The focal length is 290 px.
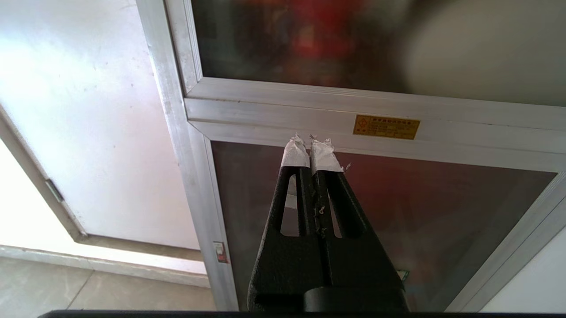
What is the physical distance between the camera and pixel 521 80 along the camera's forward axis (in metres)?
0.356

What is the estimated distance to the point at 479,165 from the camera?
430mm

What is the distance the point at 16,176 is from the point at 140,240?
0.452m

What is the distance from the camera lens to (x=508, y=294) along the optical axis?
58.7cm

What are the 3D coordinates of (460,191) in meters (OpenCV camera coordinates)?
(0.293, 0.052, 0.466)

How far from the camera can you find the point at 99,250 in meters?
1.151

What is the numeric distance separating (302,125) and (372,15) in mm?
170

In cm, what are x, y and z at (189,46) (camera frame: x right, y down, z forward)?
(-12.8, -15.5, 38.9)

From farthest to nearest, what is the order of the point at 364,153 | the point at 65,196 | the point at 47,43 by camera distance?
the point at 65,196 > the point at 47,43 > the point at 364,153

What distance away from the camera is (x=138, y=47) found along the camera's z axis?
0.628m

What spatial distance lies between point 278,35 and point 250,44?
0.039 metres

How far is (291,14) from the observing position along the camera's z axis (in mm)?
347

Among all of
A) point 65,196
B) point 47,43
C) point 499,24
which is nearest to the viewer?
point 499,24

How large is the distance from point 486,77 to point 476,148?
0.105 m

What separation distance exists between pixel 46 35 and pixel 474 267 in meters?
1.060

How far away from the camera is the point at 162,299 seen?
3.764ft

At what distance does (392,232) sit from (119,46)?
702mm

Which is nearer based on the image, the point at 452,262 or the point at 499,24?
the point at 499,24

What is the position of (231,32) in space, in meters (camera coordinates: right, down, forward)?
(-0.066, -0.165, 0.369)

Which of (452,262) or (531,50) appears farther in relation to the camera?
(452,262)

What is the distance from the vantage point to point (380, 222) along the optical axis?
0.538 metres

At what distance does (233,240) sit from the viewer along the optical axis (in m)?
0.644

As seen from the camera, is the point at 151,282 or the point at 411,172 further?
the point at 151,282
